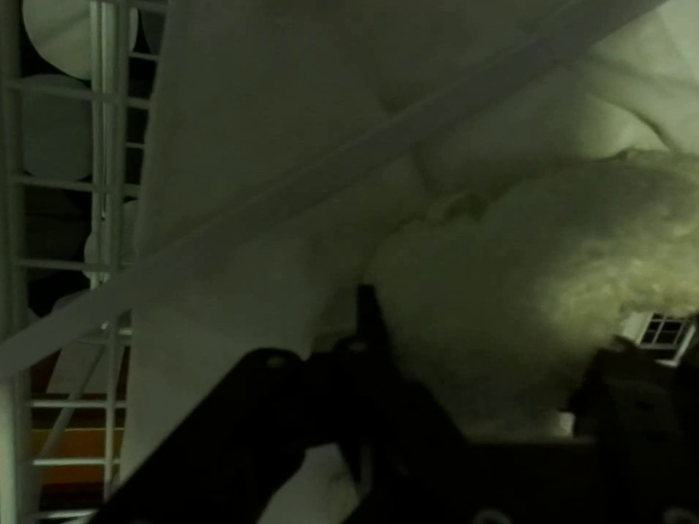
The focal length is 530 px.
How far away does the spot at pixel (151, 422) sit from the point where this was shot?
I'd say 174 mm.
Tell me the distance from the viewpoint to the spot at pixel (445, 126).
The depth is 154 mm.
is the spot at pixel (349, 211) more distant from the lens than the spot at pixel (262, 28)
Write 1 for yes and 0 for no.
1
which one is more distant the spot at pixel (634, 442) or the spot at pixel (66, 177)
The spot at pixel (66, 177), it's more distant.
Estimate depth: the spot at pixel (569, 303).
Around 128 mm.
What is the distance between the spot at pixel (262, 28) and the spot at pixel (445, 126), measured point to point?
approx 57 mm
